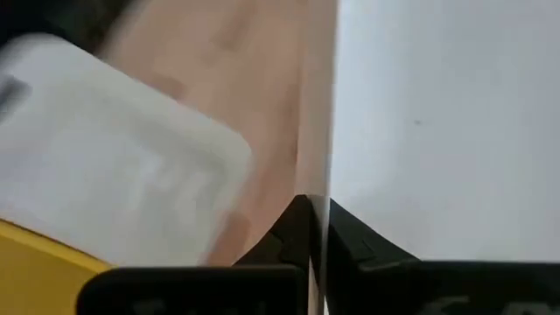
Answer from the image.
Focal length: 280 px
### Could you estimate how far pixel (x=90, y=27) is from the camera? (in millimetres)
Close to 316 millimetres.

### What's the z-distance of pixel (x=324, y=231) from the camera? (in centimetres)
I'd estimate 8.2 centimetres.

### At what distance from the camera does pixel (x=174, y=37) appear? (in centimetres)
Somewhere near 34.5 centimetres.

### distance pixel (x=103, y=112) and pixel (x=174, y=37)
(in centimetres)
Estimated: 12.5 centimetres.

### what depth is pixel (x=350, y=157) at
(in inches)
It's about 6.2 inches away.

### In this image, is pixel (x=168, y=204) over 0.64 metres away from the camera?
no

